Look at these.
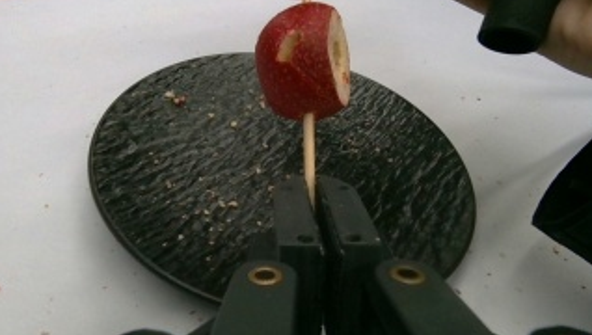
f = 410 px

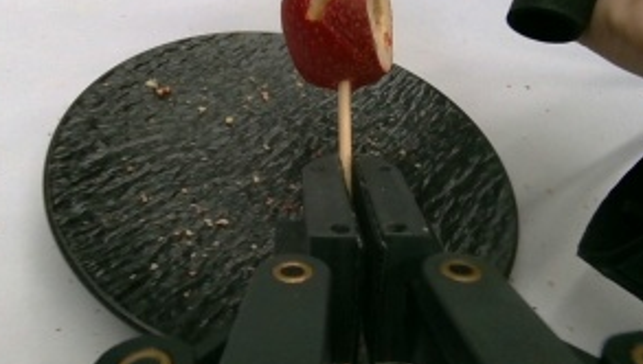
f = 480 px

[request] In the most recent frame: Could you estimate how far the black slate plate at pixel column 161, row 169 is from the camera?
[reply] 209 millimetres
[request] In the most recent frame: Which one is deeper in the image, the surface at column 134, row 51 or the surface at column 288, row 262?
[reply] the surface at column 134, row 51
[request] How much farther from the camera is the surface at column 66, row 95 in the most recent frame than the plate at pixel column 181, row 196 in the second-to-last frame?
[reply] 50 millimetres
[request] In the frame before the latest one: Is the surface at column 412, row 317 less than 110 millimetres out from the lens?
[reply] yes
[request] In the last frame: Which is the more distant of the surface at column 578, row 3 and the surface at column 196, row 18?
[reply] the surface at column 196, row 18
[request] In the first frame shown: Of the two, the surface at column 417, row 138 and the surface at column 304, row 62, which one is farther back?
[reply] the surface at column 417, row 138
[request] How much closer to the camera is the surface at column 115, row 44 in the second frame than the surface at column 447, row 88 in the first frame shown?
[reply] 71 millimetres
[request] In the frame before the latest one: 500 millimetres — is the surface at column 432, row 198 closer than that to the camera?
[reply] yes
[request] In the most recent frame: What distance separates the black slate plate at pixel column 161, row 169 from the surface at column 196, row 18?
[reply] 163 millimetres
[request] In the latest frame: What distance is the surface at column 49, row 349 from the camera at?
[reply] 160 millimetres
